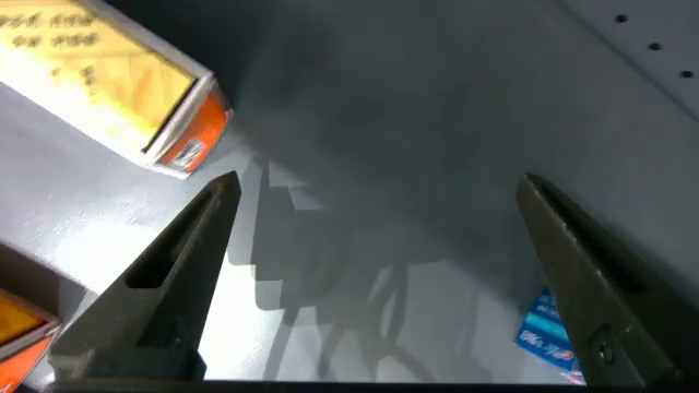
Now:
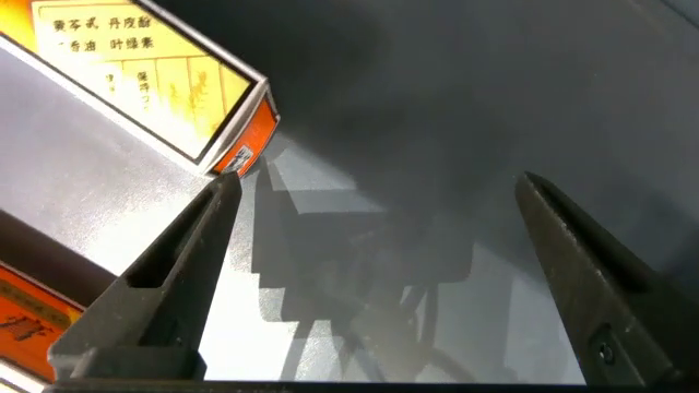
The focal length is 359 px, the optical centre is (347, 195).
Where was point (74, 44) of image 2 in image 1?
[16, 41]
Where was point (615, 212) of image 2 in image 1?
hidden
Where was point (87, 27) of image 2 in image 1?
[28, 26]
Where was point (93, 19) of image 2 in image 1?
[33, 17]
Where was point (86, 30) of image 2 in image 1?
[27, 28]
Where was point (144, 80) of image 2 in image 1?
[88, 76]
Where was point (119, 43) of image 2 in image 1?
[60, 41]
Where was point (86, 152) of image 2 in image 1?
[34, 146]
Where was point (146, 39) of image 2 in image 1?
[89, 38]
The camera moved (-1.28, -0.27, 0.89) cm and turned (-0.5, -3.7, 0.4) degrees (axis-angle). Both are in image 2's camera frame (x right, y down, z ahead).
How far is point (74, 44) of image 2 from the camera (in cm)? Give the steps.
In image 1: (16, 41)
Lens distortion: small
Corrected for the turn = (16, 41) rotated by (0.5, 3.7, -0.4) degrees = (54, 48)
Parallax in x = 54 - 74 = -20 px
Pixels from centre = 54 - 347 = -293 px
Depth = (focal length * move right - pixels from centre * move ahead) / parallax = (359 * (-1.28) - (-293) * 0.89) / (-20) = (-459.52 - (-260.77)) / (-20) = -198.75 / (-20) = 9.9 cm
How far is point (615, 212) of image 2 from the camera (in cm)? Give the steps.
In image 1: hidden, so can't triangulate
Estimated depth ~ 17.7 cm
